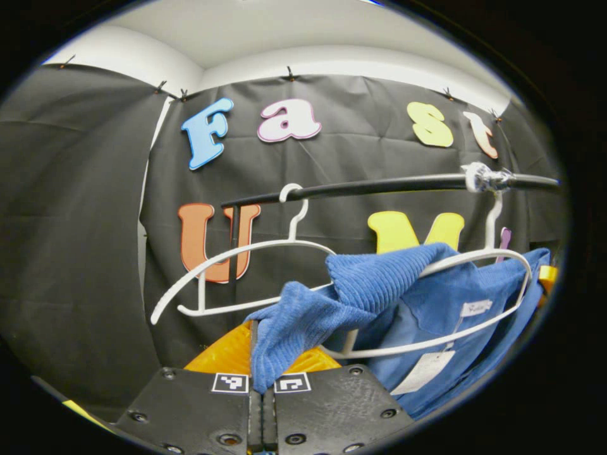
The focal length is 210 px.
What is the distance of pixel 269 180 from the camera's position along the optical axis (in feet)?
1.916

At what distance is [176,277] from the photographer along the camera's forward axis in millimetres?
564

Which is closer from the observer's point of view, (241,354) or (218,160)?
(241,354)

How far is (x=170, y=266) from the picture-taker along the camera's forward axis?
0.567 meters

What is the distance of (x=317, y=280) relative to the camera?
20.31 inches

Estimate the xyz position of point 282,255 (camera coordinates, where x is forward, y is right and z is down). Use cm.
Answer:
(53.6, -5.4, 8.6)

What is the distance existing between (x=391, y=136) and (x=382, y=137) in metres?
0.033

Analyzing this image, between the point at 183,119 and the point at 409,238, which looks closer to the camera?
the point at 409,238

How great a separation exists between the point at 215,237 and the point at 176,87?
35.29 inches

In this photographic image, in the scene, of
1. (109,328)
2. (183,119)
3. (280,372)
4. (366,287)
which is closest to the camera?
(280,372)

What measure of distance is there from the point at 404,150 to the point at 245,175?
52.0 centimetres

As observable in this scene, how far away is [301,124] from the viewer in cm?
58.5

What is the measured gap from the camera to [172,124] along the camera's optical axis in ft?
2.020

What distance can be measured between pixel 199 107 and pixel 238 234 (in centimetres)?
70.9

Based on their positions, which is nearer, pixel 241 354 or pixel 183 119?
pixel 241 354

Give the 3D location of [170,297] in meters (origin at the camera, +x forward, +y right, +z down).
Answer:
(0.137, -0.112, 0.070)

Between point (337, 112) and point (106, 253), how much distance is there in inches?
37.28

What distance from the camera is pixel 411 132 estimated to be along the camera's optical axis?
54.9cm

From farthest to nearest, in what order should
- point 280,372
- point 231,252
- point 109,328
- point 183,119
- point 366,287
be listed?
1. point 183,119
2. point 109,328
3. point 231,252
4. point 366,287
5. point 280,372

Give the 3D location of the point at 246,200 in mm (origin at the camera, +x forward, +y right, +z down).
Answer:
(332, -95, -53)

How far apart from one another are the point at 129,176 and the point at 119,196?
0.316ft

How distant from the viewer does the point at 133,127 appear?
0.478 meters

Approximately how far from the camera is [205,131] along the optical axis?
60.6 cm
